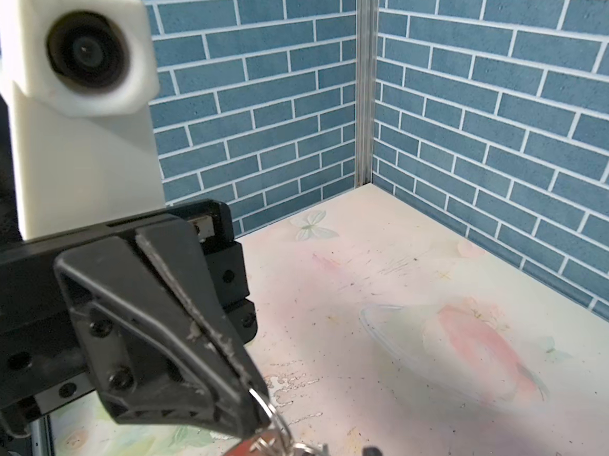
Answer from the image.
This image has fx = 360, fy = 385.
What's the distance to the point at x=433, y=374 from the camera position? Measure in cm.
45.5 cm
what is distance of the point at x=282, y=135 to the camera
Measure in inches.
30.5 in
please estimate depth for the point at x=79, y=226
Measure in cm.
13.0 cm
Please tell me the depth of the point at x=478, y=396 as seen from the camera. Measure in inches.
16.7 in
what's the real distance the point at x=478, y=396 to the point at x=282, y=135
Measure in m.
0.581 m
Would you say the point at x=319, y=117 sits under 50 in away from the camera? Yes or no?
Yes
